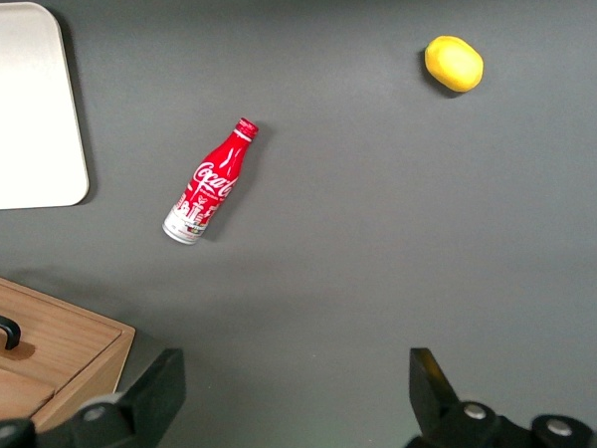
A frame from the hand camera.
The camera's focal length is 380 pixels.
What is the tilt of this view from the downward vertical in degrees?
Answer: 13 degrees
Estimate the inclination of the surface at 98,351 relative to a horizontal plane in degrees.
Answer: 90 degrees
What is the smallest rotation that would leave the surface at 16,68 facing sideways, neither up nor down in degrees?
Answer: 89 degrees
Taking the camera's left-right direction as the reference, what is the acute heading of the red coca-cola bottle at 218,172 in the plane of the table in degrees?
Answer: 54 degrees
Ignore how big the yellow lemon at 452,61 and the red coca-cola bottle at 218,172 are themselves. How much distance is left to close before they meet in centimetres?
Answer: 23.6 cm
